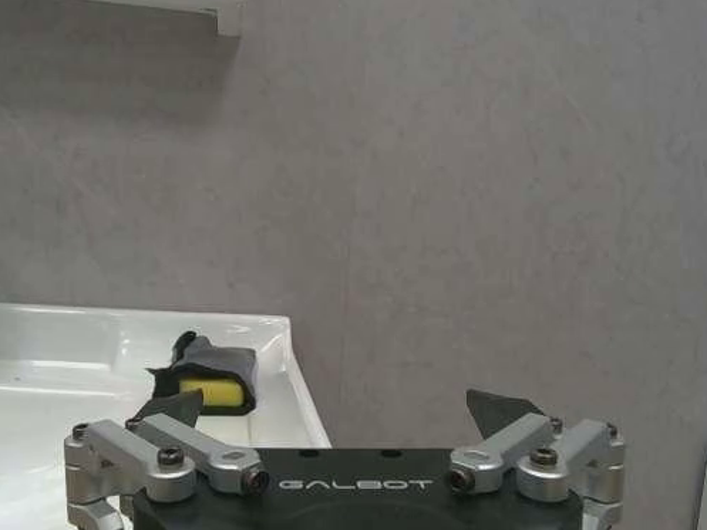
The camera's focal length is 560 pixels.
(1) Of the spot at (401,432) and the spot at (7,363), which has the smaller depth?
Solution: The spot at (7,363).
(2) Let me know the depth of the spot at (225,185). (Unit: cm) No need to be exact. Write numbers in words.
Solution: Seventy-two centimetres.
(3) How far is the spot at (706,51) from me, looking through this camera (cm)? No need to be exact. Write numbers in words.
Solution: Eighty-five centimetres.
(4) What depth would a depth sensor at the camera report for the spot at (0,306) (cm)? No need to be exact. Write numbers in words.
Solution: Sixty-six centimetres.
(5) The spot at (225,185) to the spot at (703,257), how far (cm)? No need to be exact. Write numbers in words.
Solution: Seventy-two centimetres.
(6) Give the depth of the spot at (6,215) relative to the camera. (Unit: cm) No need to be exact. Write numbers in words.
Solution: Sixty-six centimetres.
